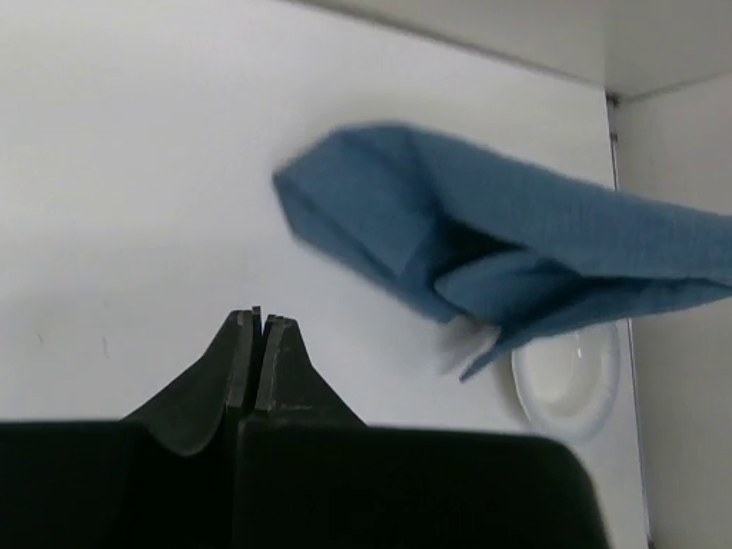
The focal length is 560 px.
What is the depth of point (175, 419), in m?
0.080
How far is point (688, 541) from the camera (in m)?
0.782
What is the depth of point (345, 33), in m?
0.571
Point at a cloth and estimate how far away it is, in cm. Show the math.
Position in the image: (571, 249)
Edges: (283, 208), (653, 312)
Span in the image = √((653 − 283)² + (312 − 208)²) = 384 px
Actual span ≈ 32.9 cm
Depth = focal length × actual span ÷ span in the image = 560 × 32.9 ÷ 384 = 48.0 cm
